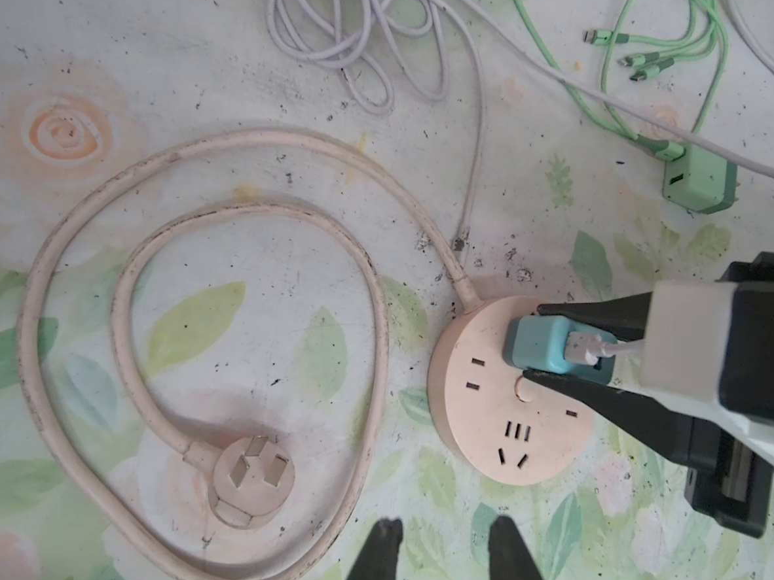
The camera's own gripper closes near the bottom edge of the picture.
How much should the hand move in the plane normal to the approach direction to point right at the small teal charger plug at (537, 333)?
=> right: 4.8cm, then down: 2.7cm
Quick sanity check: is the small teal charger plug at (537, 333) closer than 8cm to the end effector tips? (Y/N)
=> N
